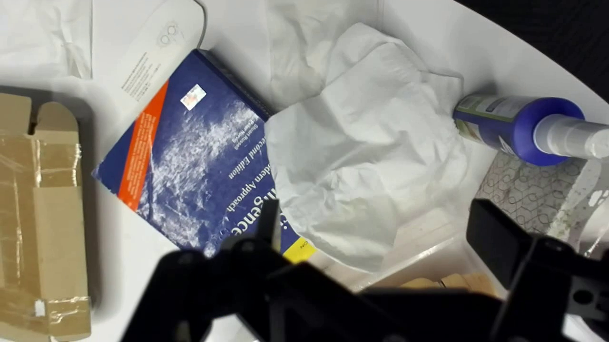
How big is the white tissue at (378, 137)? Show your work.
True size ≈ 21.8 cm
Endpoints: (297, 232), (433, 73)
Size in pixels = √((433 - 297)² + (232 - 73)²) = 209 px
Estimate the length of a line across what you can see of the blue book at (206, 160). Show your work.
True size ≈ 18.0 cm
Endpoints: (153, 226), (256, 99)
Size in pixels = √((256 - 153)² + (226 - 99)²) = 164 px
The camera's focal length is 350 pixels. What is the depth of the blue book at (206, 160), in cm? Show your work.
Depth = focal length × true size / size in pixels = 350 × 18.0 / 164 = 38.4 cm
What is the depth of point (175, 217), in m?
0.39
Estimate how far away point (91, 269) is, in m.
0.46
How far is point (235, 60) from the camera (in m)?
0.39
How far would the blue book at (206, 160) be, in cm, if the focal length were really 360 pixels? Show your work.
Depth = focal length × true size / size in pixels = 360 × 18.0 / 164 = 39.5 cm
